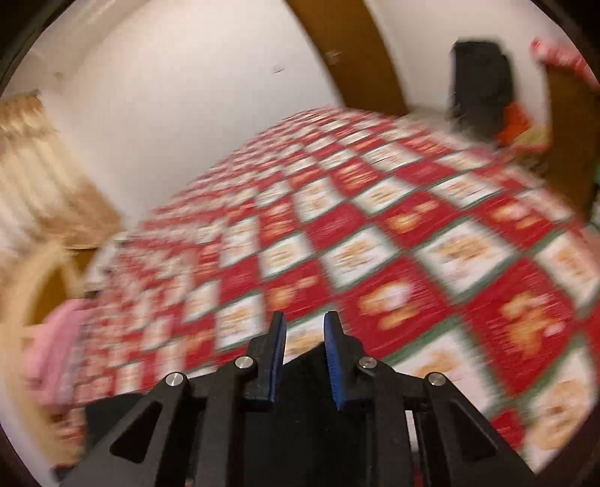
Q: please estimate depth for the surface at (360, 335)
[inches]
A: 8 inches
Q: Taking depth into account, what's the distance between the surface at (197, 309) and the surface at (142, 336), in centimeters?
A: 23 centimeters
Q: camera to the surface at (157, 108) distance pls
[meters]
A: 1.56 meters
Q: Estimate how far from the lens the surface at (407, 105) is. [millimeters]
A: 2101 millimeters
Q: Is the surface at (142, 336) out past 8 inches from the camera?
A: yes
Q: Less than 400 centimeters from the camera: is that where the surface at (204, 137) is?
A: yes
